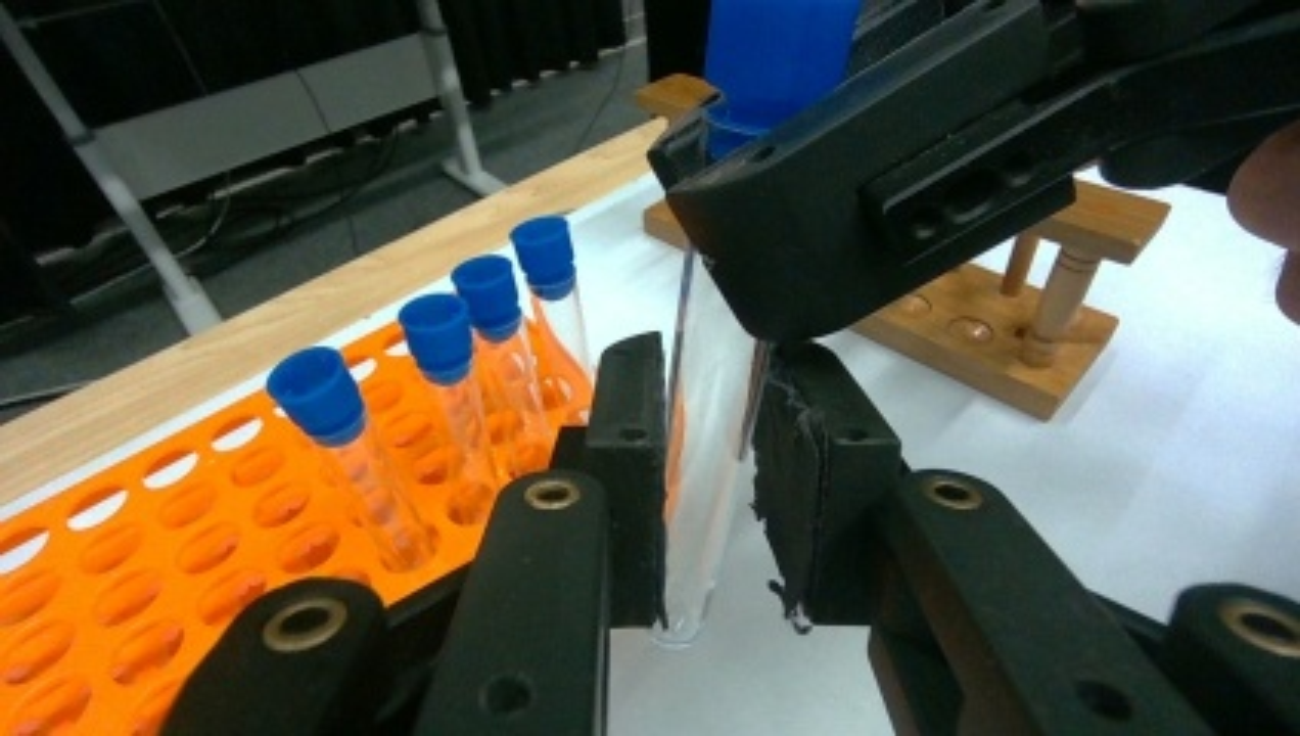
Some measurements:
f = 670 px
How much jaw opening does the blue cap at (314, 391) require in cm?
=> 1.5 cm.
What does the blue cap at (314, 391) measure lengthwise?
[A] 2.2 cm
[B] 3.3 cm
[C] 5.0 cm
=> A
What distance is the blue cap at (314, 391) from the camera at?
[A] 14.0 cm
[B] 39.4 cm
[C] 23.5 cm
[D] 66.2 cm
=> A
